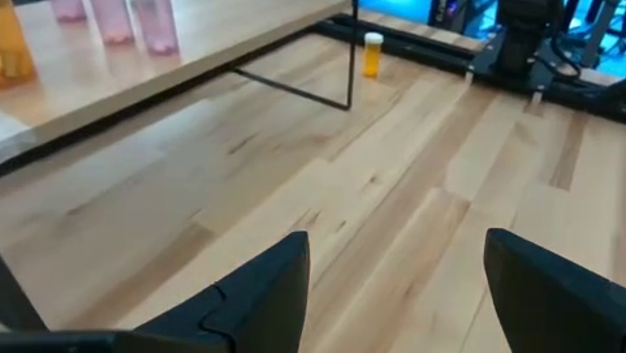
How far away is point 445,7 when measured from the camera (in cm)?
243.6

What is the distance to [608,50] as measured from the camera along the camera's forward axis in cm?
257.8

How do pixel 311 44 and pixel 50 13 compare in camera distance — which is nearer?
pixel 50 13

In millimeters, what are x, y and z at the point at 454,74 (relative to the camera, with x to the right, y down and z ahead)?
(230, -165, 662)

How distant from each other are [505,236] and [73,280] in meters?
0.34

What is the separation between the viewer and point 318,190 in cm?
43.3

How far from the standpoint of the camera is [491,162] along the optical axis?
0.48 meters

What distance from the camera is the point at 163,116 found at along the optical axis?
538 millimetres

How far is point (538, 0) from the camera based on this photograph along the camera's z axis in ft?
1.76

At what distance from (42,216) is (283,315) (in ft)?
1.28

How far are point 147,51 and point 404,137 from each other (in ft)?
0.99

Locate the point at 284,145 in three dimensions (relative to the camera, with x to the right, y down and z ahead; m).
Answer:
(-0.032, -0.036, 0.496)

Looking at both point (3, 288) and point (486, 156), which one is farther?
point (486, 156)

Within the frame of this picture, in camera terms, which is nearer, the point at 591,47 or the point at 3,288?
the point at 3,288

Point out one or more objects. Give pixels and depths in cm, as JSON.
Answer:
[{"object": "small orange bottle", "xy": [374, 54], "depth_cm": 62.3}]

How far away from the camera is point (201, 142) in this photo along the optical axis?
0.50 meters

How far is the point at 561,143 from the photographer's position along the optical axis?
0.51m

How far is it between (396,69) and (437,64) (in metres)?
0.07
